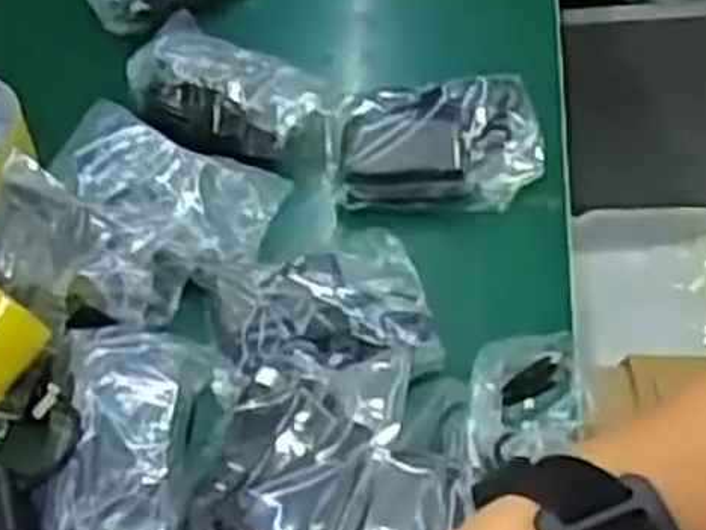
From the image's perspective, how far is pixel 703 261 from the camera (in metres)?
1.15

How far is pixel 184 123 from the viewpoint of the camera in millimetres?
694

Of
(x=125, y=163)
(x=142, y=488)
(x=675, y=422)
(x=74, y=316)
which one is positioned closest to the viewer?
(x=675, y=422)

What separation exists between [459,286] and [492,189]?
63 mm

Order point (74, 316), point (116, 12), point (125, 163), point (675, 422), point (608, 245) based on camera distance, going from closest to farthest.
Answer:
point (675, 422)
point (74, 316)
point (125, 163)
point (116, 12)
point (608, 245)

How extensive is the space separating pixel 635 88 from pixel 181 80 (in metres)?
0.46

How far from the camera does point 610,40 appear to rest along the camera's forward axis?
936mm

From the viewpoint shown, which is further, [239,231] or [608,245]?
[608,245]

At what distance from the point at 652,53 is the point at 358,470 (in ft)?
1.82

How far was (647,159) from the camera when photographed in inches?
41.81

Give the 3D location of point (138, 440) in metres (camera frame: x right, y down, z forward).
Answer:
(-0.103, 0.084, 0.550)

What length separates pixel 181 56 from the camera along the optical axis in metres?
0.70

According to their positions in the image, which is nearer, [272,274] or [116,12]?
[272,274]

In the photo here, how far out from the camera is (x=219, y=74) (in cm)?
69.5

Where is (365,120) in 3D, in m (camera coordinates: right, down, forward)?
(0.008, -0.086, 0.681)

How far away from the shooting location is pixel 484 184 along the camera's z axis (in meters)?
0.67

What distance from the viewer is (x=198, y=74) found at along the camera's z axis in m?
0.70

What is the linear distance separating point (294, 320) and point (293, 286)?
1.8 cm

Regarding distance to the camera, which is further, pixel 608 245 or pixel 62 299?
pixel 608 245

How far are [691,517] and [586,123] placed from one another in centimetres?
74.4

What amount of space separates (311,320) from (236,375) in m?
0.05

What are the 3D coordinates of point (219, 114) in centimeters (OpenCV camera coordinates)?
(-7.9, -9.0, 68.7)

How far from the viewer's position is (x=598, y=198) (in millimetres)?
1093
